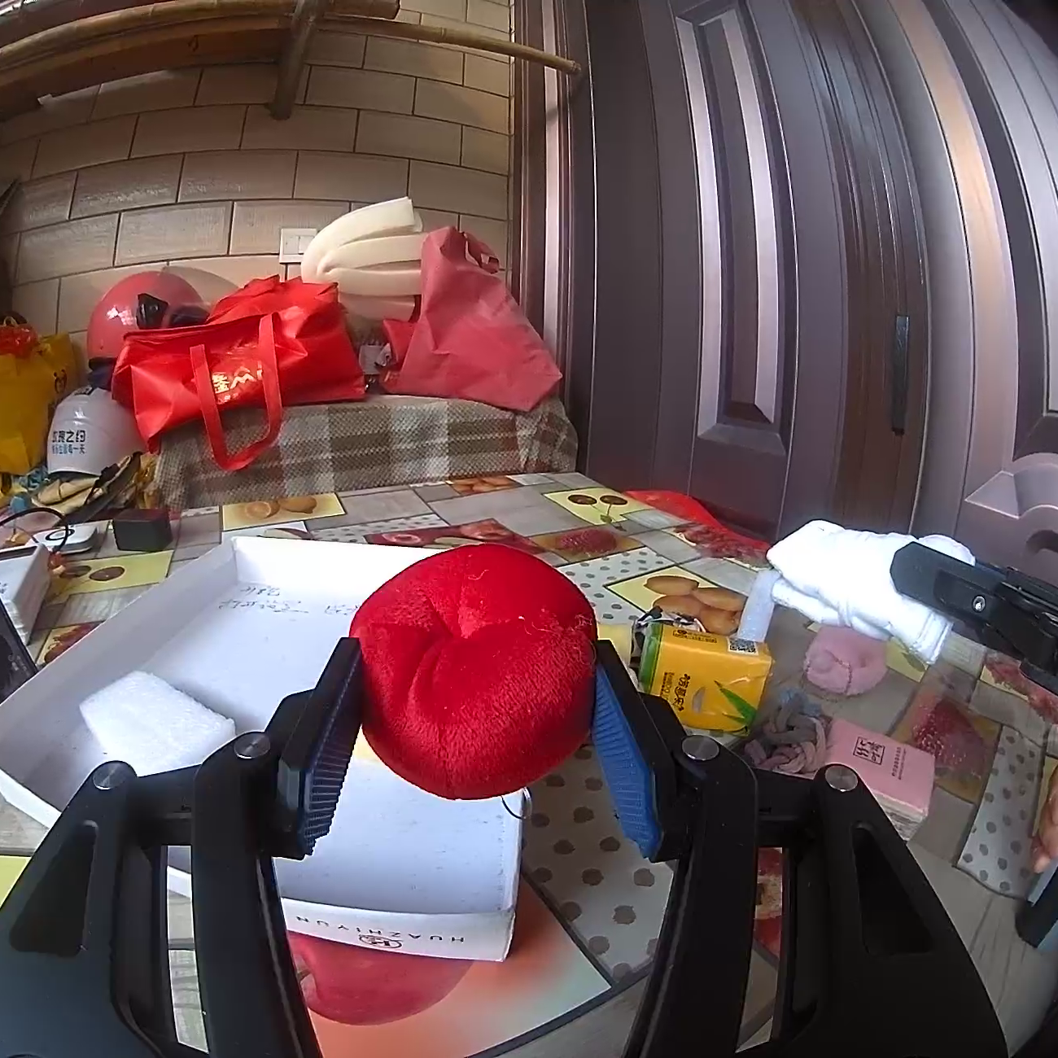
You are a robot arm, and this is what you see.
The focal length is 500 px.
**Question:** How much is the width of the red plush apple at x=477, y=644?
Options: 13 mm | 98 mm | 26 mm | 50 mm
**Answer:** 50 mm

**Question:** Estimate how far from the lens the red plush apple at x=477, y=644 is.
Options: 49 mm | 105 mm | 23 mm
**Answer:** 105 mm

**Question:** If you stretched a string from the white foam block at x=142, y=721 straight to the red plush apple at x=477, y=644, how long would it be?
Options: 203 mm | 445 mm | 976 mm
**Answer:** 203 mm

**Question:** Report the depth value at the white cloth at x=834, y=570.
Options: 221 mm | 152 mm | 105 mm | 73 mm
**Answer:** 152 mm

